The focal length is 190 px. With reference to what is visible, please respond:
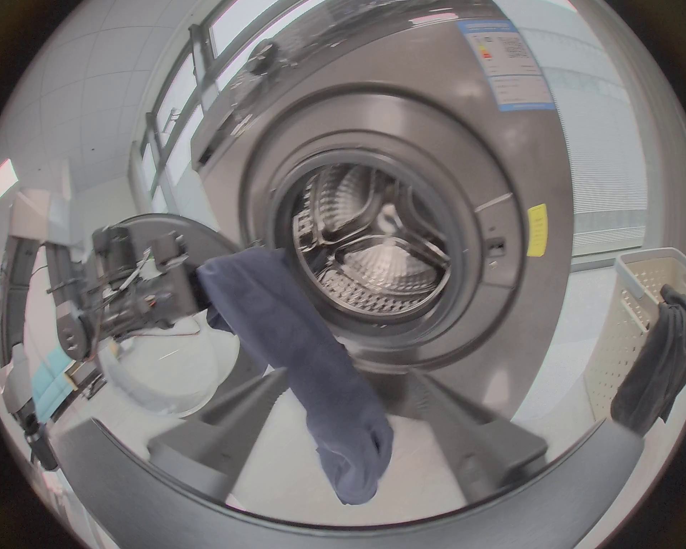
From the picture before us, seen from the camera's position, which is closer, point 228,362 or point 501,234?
point 501,234

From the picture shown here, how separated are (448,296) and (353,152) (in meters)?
0.209

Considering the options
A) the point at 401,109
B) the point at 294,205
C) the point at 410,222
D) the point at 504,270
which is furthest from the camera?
the point at 410,222

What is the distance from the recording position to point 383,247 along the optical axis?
548mm

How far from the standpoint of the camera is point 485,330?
8.36 inches

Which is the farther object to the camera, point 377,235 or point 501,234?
point 377,235

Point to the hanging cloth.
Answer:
[315,357]

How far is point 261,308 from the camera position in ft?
0.554

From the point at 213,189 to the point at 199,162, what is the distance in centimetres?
7.1

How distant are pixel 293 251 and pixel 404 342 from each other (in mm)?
274

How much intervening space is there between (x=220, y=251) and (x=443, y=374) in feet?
1.491

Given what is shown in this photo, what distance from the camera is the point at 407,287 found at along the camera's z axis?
560mm

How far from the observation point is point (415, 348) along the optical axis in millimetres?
290

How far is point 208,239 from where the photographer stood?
28.5 centimetres

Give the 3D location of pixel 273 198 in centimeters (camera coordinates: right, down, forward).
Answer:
(-10.7, -11.7, 26.4)

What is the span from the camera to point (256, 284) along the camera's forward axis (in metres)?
0.175

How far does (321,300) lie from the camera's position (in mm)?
404

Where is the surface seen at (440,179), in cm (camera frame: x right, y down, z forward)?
(10.0, -9.8, 16.6)
